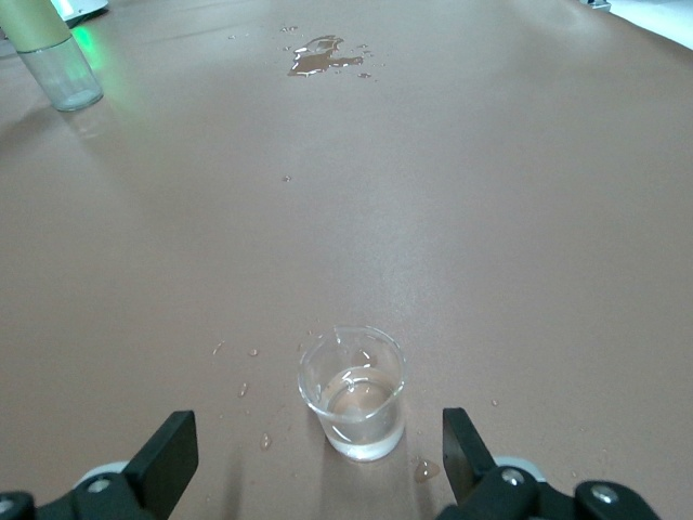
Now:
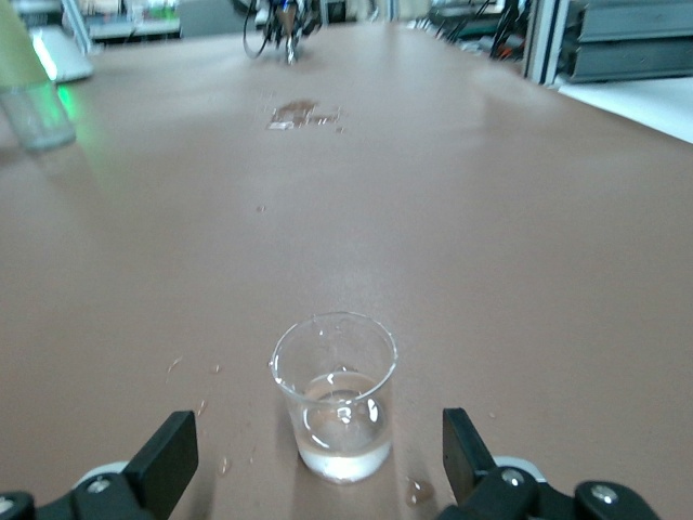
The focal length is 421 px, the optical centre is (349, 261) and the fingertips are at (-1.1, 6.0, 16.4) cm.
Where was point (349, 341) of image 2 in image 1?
[365, 349]
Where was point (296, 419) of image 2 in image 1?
[318, 413]
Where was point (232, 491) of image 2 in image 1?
[273, 463]
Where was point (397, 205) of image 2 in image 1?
[422, 172]
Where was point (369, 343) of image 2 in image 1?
[382, 352]
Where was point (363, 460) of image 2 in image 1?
[378, 446]
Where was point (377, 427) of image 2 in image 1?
[390, 419]
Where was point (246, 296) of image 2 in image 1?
[276, 277]
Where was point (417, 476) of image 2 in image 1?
[426, 456]
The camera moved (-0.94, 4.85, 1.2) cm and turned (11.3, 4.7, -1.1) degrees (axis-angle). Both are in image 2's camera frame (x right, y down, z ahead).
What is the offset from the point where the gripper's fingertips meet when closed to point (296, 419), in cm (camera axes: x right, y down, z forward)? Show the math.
Match in image 1: (318, 413)
Lens distortion: small
Without the rotation = (318, 413) rotated by (-11.3, -4.7, 1.1) degrees = (274, 517)
Parallax in y = 517 - 419 = 98 px
Pixels from centre = 517 - 261 = 256 px
Depth = (focal length * move down - pixels from centre * move ahead) / parallax = (421 * 4.85 - 256 * 1.2) / 98 = (2041.85 - 307.2) / 98 = 1734.65 / 98 = 17.7 cm
Right of the camera = (x - centre x) * depth / focal length = (296 - 349) * 17.7 / 421 = -2.2 cm
Down from the camera = (y - centre y) * depth / focal length = (419 - 261) * 17.7 / 421 = 6.6 cm
From the fingertips = (right, down, depth) - fingertips = (-2.2, 6.6, 17.7) - (-1.1, 6.0, 16.4) = (-1.1, 0.6, 1.3) cm
Between the fingers? maybe
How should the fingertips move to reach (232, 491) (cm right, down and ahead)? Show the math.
Match in image 1: (273, 463)
Lens distortion: small
Without the rotation = (273, 463) rotated by (-11.3, -4.7, 1.1) degrees = (219, 581)
Parallax in y = 581 - 491 = 90 px
Pixels from centre = 581 - 261 = 320 px
Depth = (focal length * move down - pixels from centre * move ahead) / parallax = (421 * 4.85 - 320 * 1.2) / 90 = (2041.85 - 384) / 90 = 1657.85 / 90 = 18.4 cm
Right of the camera: about -5.2 cm
Down from the camera: about 10.2 cm
From the fingertips = (right, down, depth) - fingertips = (-5.2, 10.2, 18.4) - (-1.1, 6.0, 16.4) = (-4.1, 4.2, 2.0) cm
Between the fingers? no
